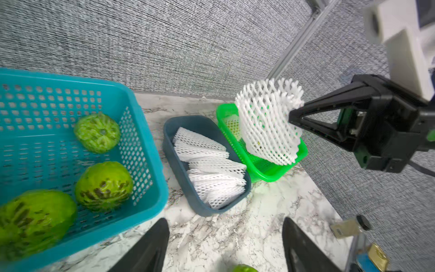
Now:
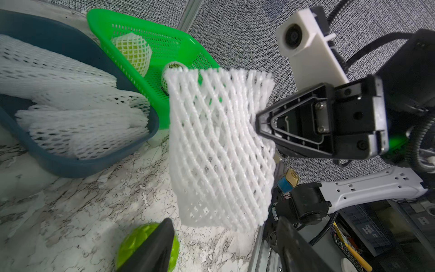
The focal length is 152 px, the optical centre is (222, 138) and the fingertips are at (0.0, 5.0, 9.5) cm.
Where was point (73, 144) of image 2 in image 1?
[209, 196]
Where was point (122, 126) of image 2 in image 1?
[232, 186]
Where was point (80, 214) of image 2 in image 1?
[204, 243]
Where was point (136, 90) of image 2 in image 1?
[238, 159]
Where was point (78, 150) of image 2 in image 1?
[211, 200]
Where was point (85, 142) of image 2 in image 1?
[214, 195]
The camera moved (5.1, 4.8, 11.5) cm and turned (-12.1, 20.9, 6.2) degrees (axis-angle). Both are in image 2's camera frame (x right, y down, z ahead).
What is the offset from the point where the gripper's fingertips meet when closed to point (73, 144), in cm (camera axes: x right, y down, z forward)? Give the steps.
Same point in image 1: (209, 196)
Lens distortion: small
Without the rotation = (209, 196) rotated by (12.1, -20.9, -6.2) degrees = (156, 169)
Shift in x = 156 - 73 = 83 px
Pixels from centre = 156 - 222 = -66 px
Depth = (focal length * move right - pixels from centre * move ahead) / shift = (152 * 5.1 - (-66) * 11.5) / 83 = (775.2 - (-759)) / 83 = 1534.2 / 83 = 18.5 cm
Right of the camera = (x - centre x) * depth / focal length = (73 - 222) * 18.5 / 152 = -18.1 cm
Down from the camera = (y - centre y) * depth / focal length = (144 - 138) * 18.5 / 152 = 0.7 cm
From the fingertips = (right, down, depth) - fingertips = (-18.1, 0.7, 18.5) - (0.0, 5.0, 9.5) = (-18.1, -4.3, 9.0) cm
If I closed now, would that point be between the fingertips? no
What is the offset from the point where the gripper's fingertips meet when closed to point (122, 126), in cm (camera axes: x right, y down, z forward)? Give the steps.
Same point in image 1: (232, 186)
Lens distortion: small
Without the rotation = (232, 186) rotated by (12.1, -20.9, -6.2) degrees = (179, 155)
Shift in x = 179 - 122 = 57 px
Pixels from centre = 179 - 222 = -43 px
Depth = (focal length * move right - pixels from centre * move ahead) / shift = (152 * 5.1 - (-43) * 11.5) / 57 = (775.2 - (-494.5)) / 57 = 1269.7 / 57 = 22.3 cm
Right of the camera = (x - centre x) * depth / focal length = (122 - 222) * 22.3 / 152 = -14.7 cm
Down from the camera = (y - centre y) * depth / focal length = (126 - 138) * 22.3 / 152 = -1.8 cm
From the fingertips = (right, down, depth) - fingertips = (-14.7, -1.8, 22.3) - (0.0, 5.0, 9.5) = (-14.7, -6.8, 12.8) cm
If I closed now, would that point be between the fingertips? no
